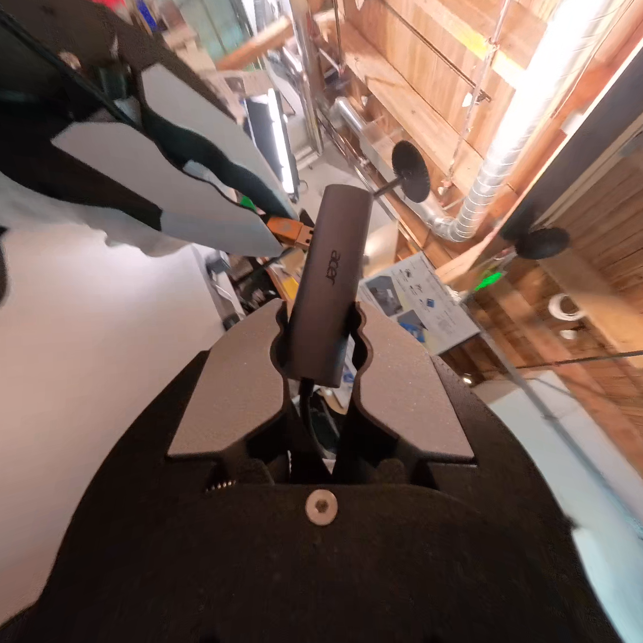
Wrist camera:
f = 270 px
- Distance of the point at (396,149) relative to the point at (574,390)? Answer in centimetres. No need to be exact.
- around 397 cm
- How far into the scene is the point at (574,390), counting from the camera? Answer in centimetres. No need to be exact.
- around 359 cm
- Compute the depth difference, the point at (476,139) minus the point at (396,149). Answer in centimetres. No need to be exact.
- around 139 cm
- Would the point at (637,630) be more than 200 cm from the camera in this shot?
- yep
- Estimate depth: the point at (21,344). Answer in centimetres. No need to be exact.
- around 25 cm
